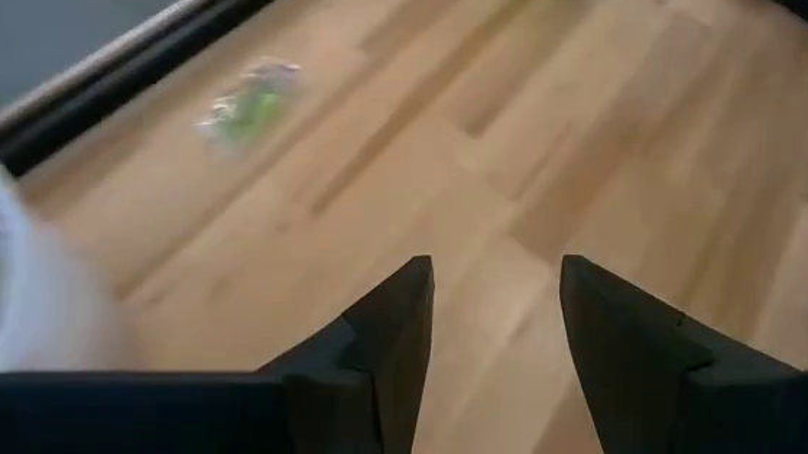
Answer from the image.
Query: How far must the jaws travel forward to reach the level of the white bucket seen at (59, 324), in centimeters? No need to be exact.
Result: 6 centimetres
Query: Is the white bucket seen at (59, 324) higher or lower than the gripper's aim point in the wrist camera, and by what distance, in centimeters? No need to be exact.
Result: down by 5 centimetres
Query: Sideways move to line up with the white bucket seen at (59, 324), please. In centimeters, please. No need to be exact.
Result: left by 17 centimetres
